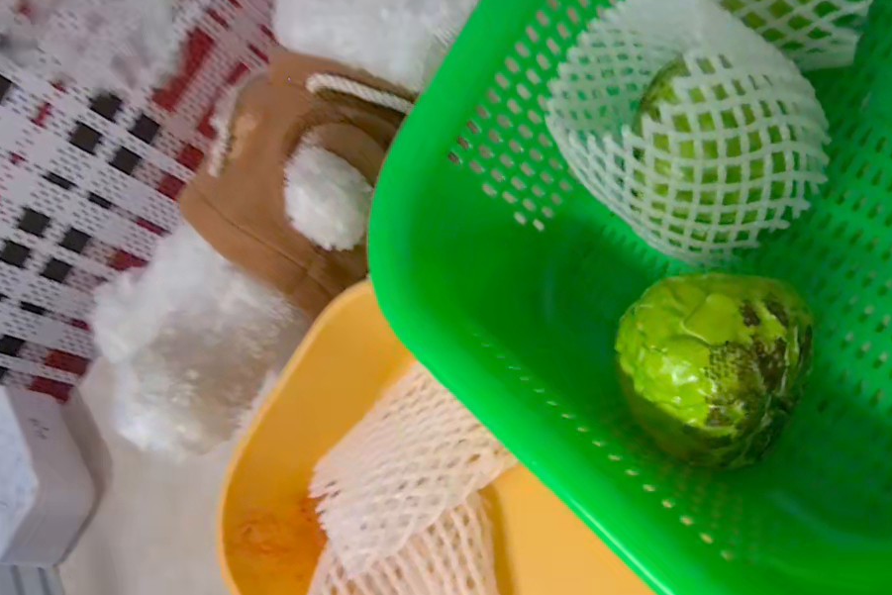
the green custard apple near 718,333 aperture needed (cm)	6.1
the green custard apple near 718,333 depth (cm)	21.9
